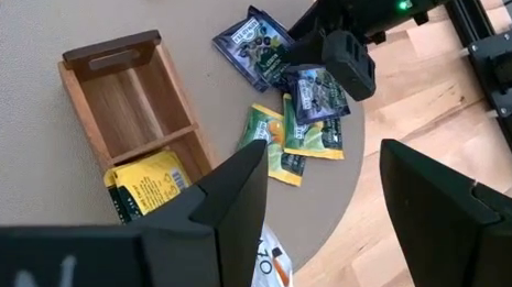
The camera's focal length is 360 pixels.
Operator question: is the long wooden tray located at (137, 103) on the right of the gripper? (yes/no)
No

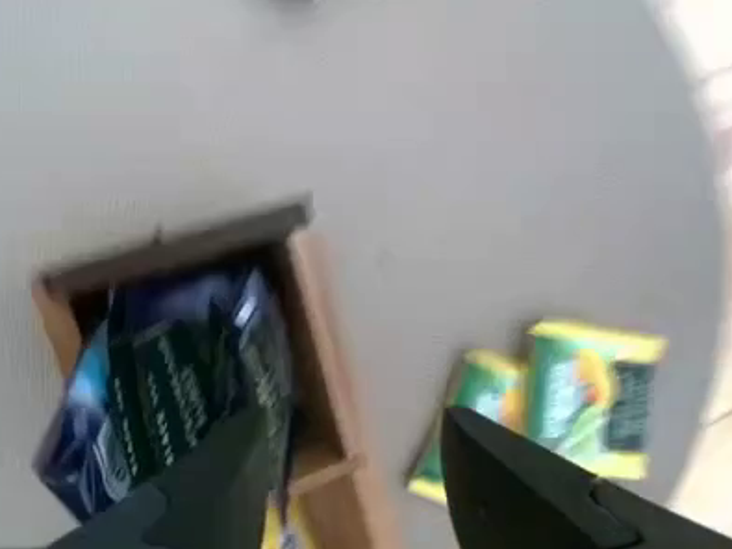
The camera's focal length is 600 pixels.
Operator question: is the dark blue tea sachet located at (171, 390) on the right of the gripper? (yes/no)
No

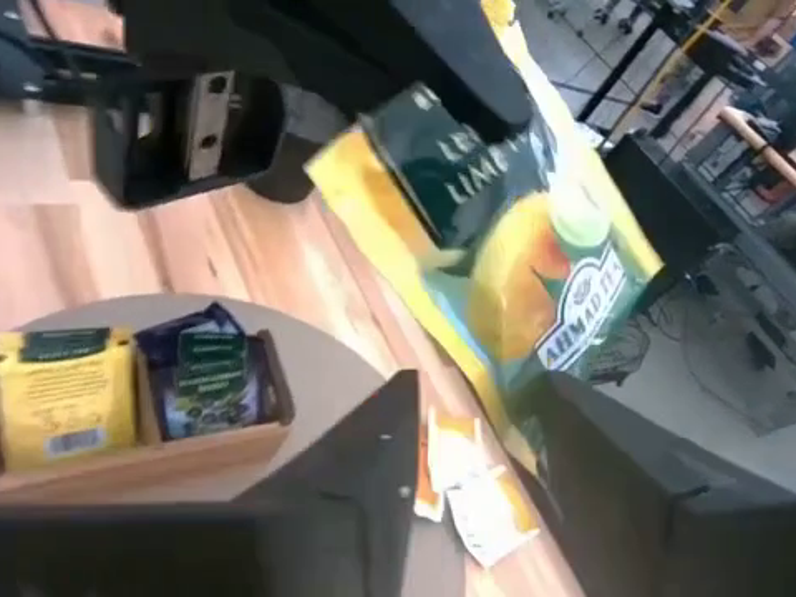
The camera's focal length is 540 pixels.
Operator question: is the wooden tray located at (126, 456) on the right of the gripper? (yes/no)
No

